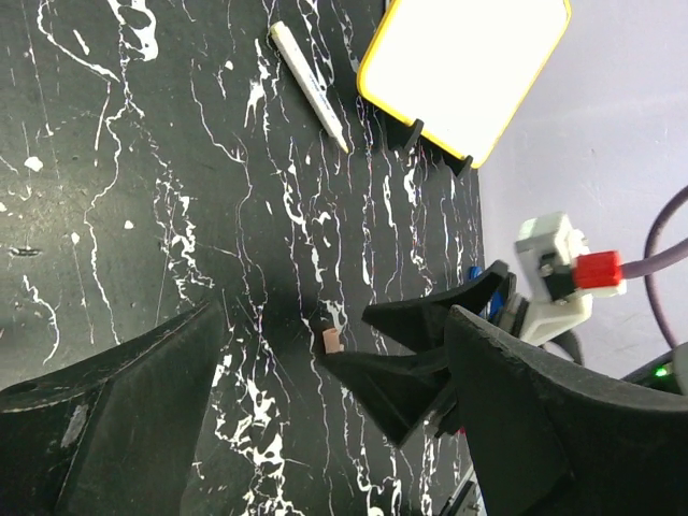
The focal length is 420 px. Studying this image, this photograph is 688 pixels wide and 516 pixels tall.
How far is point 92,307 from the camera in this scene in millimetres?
203

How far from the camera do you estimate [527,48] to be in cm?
47.8

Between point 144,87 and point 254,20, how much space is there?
4.18 inches

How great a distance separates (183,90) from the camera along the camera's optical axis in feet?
0.798

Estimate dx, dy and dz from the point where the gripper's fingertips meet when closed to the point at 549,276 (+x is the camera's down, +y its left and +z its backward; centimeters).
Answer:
(-1.1, -11.2, -6.8)

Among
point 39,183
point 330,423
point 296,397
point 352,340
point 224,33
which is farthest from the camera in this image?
point 352,340

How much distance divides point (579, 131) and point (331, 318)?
1.614 feet

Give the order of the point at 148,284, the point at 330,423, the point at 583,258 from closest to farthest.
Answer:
the point at 583,258 → the point at 148,284 → the point at 330,423

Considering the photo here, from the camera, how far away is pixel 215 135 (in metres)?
0.261

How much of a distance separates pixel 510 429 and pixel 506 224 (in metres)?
0.645

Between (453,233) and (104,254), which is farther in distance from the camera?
(453,233)

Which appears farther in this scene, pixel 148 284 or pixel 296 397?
pixel 296 397

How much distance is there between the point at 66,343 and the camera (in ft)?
0.635

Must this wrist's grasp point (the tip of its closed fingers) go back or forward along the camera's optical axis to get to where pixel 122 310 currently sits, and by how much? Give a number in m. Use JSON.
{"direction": "forward", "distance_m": 0.065}

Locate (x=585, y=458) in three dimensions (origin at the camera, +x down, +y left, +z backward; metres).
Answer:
(0.031, -0.039, -0.064)

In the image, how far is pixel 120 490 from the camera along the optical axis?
0.082 metres

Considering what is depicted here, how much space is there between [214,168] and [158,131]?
0.040 metres

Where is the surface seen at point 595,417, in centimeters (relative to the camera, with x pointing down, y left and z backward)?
(2.3, -3.9, -6.2)

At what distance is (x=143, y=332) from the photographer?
0.733 feet

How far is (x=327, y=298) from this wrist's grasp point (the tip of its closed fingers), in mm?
201

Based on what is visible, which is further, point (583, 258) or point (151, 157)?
point (151, 157)

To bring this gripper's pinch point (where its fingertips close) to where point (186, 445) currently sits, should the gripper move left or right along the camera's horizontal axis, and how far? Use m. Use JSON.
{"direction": "left", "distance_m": 0.040}

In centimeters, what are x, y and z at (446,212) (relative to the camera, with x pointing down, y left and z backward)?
(-6.4, -14.5, -55.3)

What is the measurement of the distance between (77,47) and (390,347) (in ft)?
1.154

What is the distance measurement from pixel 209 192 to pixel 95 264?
0.261ft

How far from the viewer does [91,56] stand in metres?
0.203

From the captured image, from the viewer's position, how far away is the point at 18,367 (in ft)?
0.587
